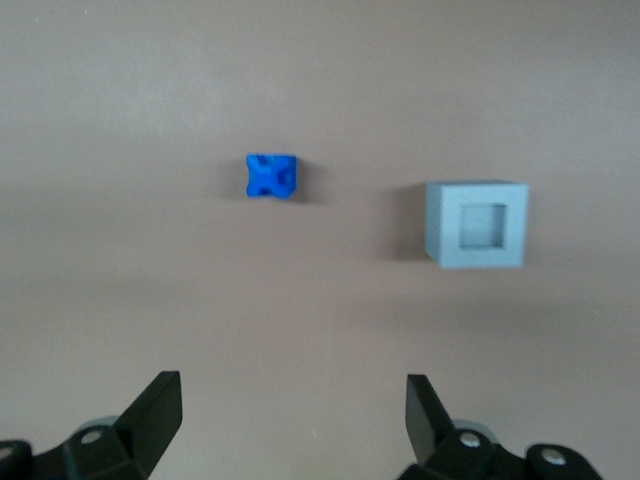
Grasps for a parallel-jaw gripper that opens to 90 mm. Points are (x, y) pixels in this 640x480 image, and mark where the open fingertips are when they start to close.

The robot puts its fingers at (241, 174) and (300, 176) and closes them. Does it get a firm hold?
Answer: Yes

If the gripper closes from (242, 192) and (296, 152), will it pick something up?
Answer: Yes

